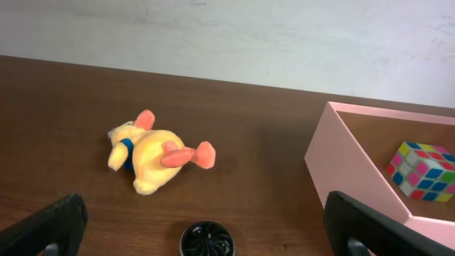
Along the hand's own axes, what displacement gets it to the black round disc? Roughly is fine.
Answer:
right by 0cm, down by 14cm, forward by 9cm
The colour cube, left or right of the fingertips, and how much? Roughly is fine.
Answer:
right by 28cm
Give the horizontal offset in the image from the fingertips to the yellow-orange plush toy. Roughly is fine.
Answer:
left by 6cm
